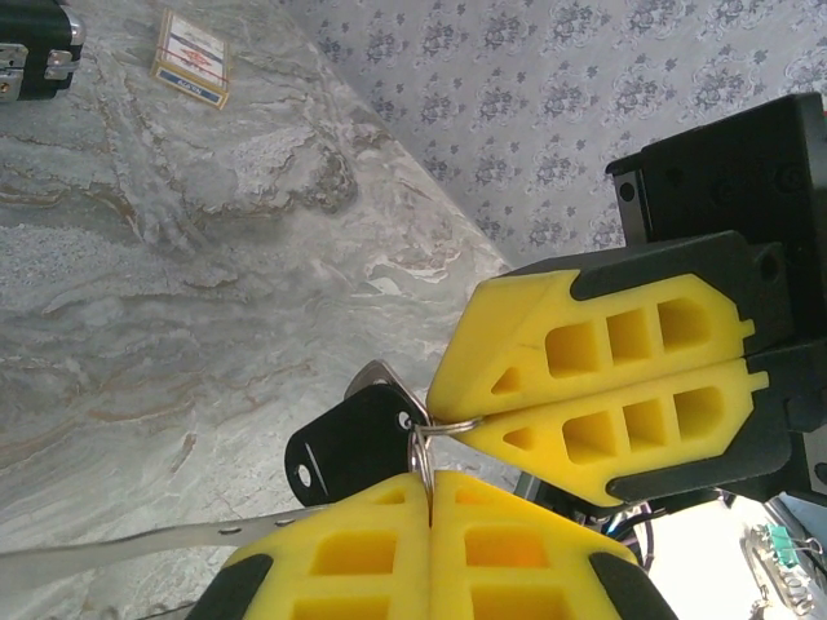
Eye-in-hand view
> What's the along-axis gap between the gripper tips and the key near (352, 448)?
1.7 cm.
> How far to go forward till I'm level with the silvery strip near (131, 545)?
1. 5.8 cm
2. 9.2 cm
2. 9.2 cm
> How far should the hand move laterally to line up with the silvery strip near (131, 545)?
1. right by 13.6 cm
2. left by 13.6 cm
2. left by 13.6 cm
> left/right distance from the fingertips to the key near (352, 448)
Left by 1.6 cm.
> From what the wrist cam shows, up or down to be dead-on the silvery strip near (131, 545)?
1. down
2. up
1. down
